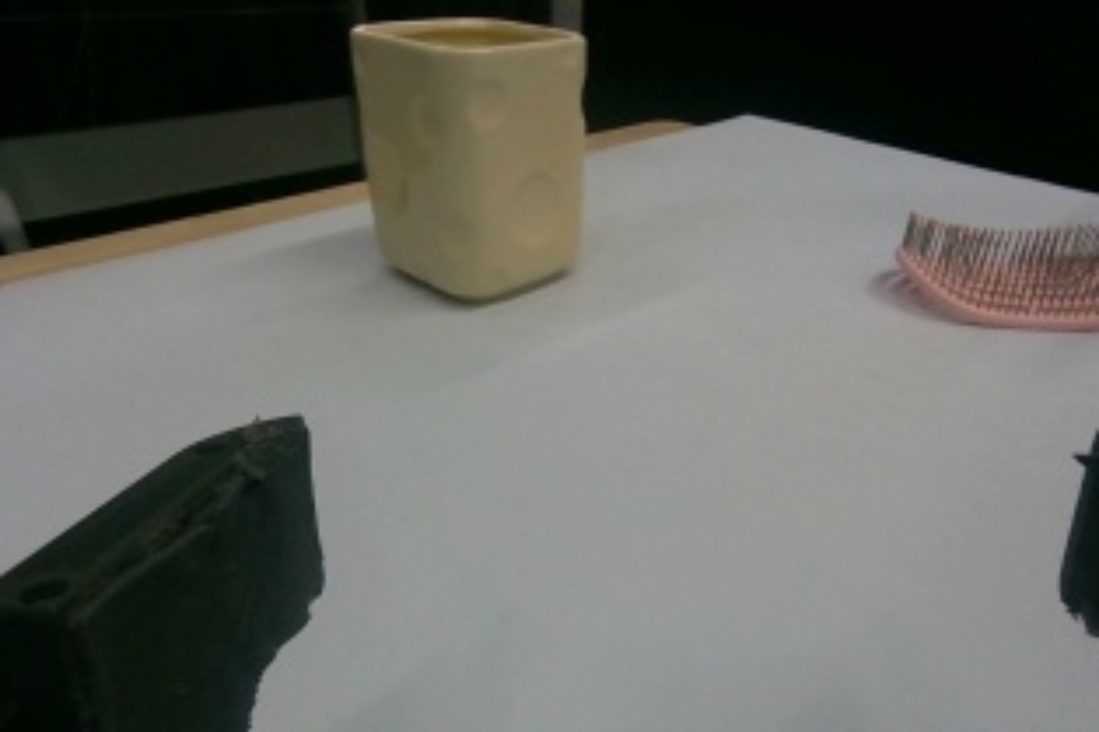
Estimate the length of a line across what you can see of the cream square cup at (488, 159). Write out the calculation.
Actual size: about 9.8 cm
Edge pixels: (365, 159), (582, 159)
Apparent size = 582 - 365 = 217 px
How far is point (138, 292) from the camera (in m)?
0.35
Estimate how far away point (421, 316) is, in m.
0.34
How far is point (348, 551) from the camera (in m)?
0.22
